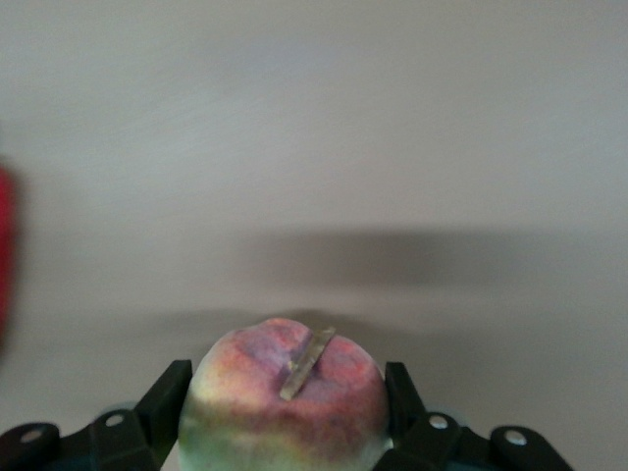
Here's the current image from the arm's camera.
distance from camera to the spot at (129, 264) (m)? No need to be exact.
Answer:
0.20m
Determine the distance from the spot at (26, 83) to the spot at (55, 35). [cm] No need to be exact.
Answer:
3cm
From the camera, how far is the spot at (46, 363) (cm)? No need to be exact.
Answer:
21cm
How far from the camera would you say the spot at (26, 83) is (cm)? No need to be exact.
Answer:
19cm
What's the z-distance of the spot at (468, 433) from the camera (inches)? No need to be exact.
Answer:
4in
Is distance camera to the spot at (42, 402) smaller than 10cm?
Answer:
no
